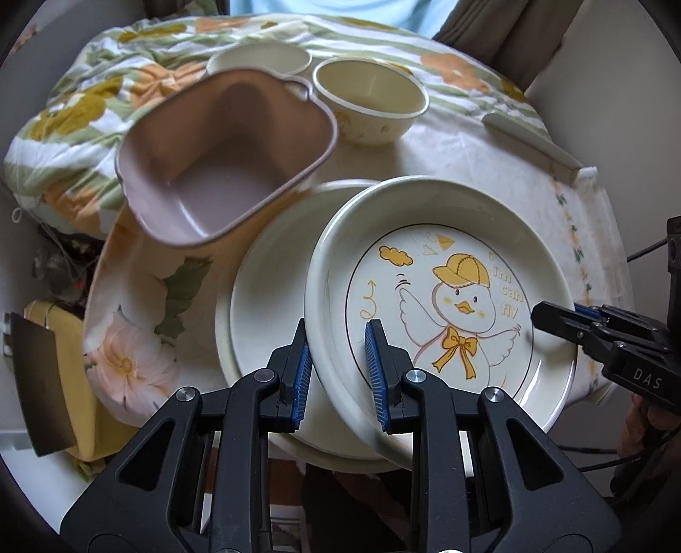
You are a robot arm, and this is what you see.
| the point at (360, 73) depth | 24.5cm |
| distance from the point at (392, 215) to the point at (245, 281) | 10.1cm |
| the point at (403, 240) depth (from camera) | 15.4cm |
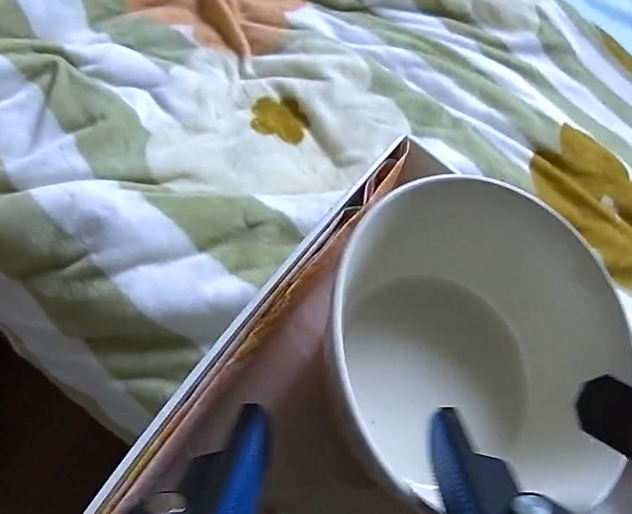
| the point at (615, 117) depth | 68.6cm |
| distance from the point at (615, 117) to the point at (64, 315) | 88.4cm |
| the point at (186, 139) depth (from camera) | 45.2cm |
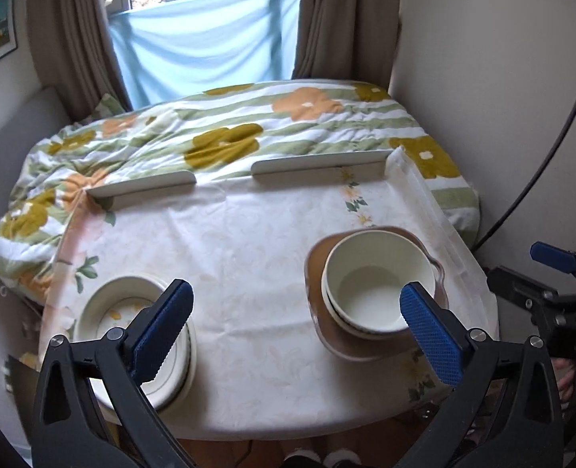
| the point at (99, 274) depth | 33.3cm |
| distance from the point at (257, 182) to the point at (438, 285) | 34.3cm |
| the point at (269, 51) depth (from camera) | 126.1cm |
